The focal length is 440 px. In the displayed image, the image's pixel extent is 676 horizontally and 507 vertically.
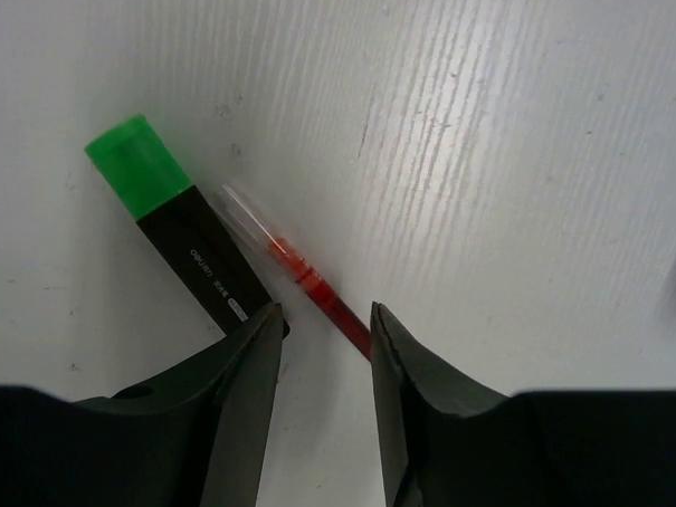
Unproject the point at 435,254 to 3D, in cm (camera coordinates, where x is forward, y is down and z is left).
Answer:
(18.8, 0.0, -4.2)

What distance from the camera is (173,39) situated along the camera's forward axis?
0.165 meters

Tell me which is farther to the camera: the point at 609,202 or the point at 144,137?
the point at 609,202

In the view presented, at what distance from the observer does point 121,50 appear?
16.5cm

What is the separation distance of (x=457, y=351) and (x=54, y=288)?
0.181 m

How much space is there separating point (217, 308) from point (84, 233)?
2.56 inches

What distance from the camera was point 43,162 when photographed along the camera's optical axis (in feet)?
0.574

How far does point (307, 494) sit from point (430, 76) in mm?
204

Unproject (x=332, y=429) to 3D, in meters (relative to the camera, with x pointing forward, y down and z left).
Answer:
(0.210, 0.085, 0.003)

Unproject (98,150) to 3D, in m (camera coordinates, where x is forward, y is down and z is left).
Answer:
(0.161, -0.038, 0.088)

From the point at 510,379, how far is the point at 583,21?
0.154 meters

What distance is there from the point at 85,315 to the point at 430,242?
15.4cm

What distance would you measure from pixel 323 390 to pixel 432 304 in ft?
0.213

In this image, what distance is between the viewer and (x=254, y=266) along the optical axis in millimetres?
187

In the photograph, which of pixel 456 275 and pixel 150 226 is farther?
pixel 456 275

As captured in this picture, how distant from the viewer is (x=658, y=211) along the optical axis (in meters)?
0.185

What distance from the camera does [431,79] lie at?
0.170 meters

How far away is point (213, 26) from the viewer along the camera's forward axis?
0.164 meters

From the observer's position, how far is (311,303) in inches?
7.56

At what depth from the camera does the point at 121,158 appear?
0.528ft
